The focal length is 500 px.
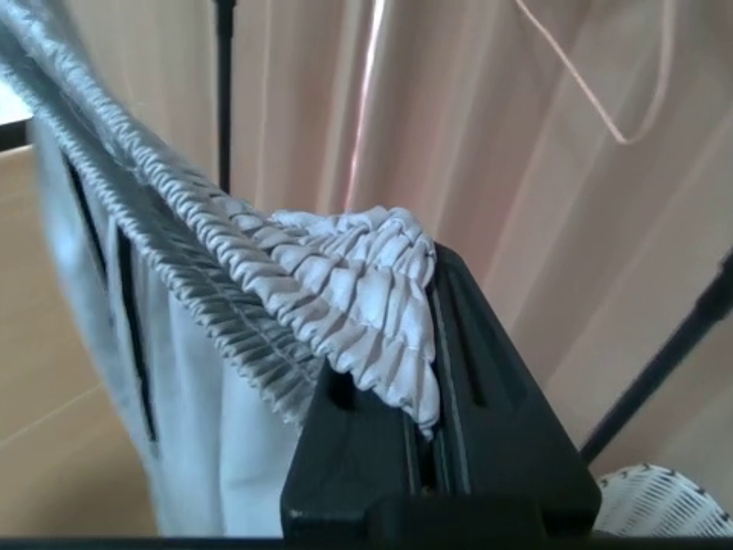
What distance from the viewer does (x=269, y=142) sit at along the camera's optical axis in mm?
1005

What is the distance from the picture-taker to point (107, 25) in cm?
107.2

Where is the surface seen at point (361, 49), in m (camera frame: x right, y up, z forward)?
(-0.009, 0.357, 0.787)

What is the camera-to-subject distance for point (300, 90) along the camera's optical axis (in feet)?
2.919

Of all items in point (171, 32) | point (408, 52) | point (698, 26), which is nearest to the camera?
point (698, 26)

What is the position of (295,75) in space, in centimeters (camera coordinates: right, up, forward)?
(-12.6, 35.2, 87.8)

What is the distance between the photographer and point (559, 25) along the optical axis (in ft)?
2.002

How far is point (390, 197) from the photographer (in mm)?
912

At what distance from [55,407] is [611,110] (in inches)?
46.05

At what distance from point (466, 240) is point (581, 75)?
1.037 feet

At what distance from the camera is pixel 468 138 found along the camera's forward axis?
2.519 feet

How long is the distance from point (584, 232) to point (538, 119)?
182 mm

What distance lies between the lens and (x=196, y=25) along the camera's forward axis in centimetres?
91.4

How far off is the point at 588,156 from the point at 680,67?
0.482ft

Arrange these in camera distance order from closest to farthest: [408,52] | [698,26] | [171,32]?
1. [698,26]
2. [408,52]
3. [171,32]

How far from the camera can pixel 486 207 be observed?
80.1cm

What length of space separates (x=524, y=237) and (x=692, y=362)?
314 millimetres

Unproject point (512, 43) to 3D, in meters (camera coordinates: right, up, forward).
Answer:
(0.193, 0.307, 0.656)

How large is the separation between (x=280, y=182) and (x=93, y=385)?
2.025ft

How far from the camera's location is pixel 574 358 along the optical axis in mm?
845

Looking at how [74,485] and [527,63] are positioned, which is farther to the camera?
[74,485]

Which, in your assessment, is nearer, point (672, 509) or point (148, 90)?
point (672, 509)

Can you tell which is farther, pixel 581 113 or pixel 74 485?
pixel 74 485
